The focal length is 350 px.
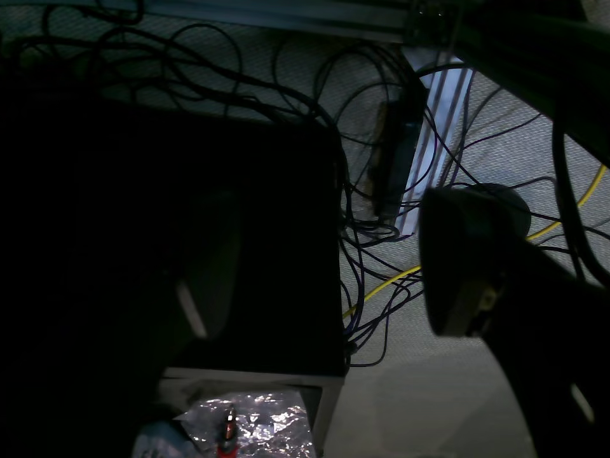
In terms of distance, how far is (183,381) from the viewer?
0.264 m

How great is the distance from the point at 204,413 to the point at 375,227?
55.6 cm

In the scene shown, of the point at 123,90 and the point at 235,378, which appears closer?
the point at 235,378

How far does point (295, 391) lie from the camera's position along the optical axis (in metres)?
0.265

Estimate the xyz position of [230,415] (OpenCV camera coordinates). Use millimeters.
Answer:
(-58, 149, 280)

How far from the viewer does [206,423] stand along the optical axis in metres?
0.288

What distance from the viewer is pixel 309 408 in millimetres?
274

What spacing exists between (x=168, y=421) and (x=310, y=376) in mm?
134

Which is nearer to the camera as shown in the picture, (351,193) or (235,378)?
(235,378)

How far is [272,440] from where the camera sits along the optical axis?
0.288m

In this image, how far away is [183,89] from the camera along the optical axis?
2.264 feet

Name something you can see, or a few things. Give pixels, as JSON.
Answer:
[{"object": "yellow cable", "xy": [551, 227]}]

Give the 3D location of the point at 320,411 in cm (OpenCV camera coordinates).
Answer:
(1.3, 14.8, 27.8)

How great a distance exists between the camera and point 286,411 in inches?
10.83

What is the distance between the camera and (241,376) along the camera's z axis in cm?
25.7

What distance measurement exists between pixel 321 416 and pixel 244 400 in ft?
0.211

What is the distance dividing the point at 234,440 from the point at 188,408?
1.89 inches
